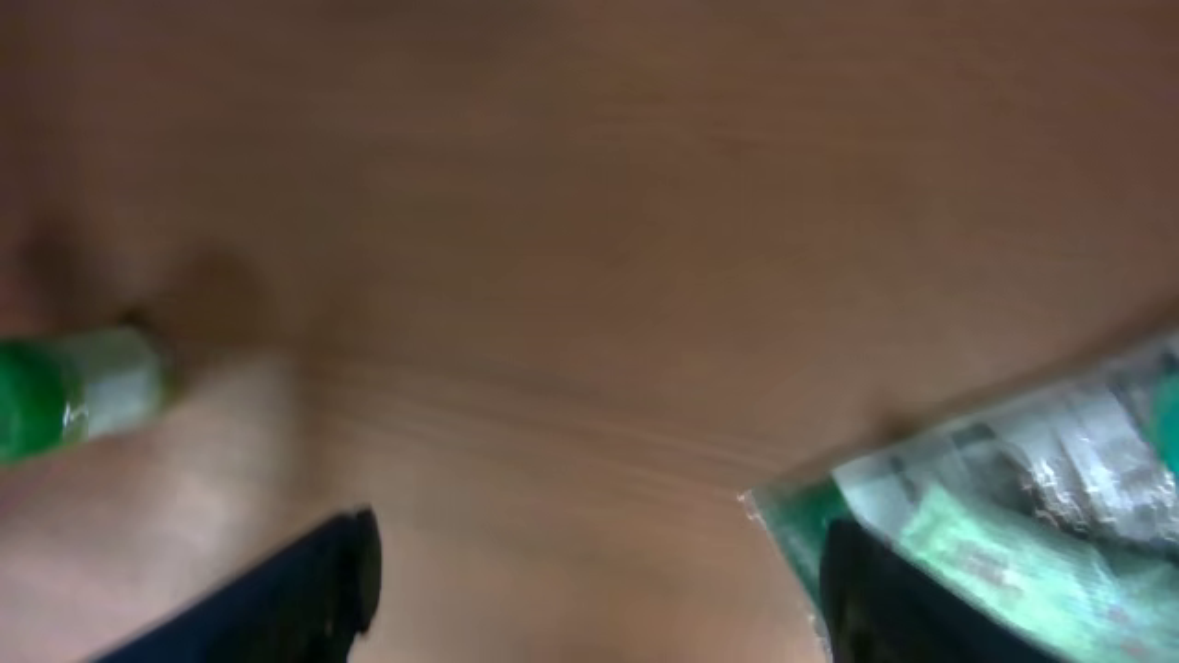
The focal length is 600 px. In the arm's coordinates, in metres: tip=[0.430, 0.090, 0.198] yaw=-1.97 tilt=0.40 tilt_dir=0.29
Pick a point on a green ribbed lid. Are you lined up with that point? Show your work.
Green ribbed lid: at (34, 398)
Where the gripper would land: (694, 352)
Offset right in the image: about -0.335 m
Offset up in the image: about -0.031 m
Image right, in the arm's axes = (cos(yaw), sin(yaw)) = (cos(-1.97), sin(-1.97)) = (-0.389, -0.921)
Image up, in the arm's axes = (-sin(yaw), cos(yaw)) = (0.921, -0.389)
Move = offset right * image right + offset up * image up = -0.335 * (-0.389, -0.921) + (-0.031) * (0.921, -0.389) = (0.102, 0.321) m
Target = tip + move = (0.430, 0.090) + (0.102, 0.321) = (0.532, 0.411) m
Length of the move = sqrt(0.102^2 + 0.321^2) = 0.337 m
Lined up (within 0.02 m)? 0.337 >= 0.02, so no
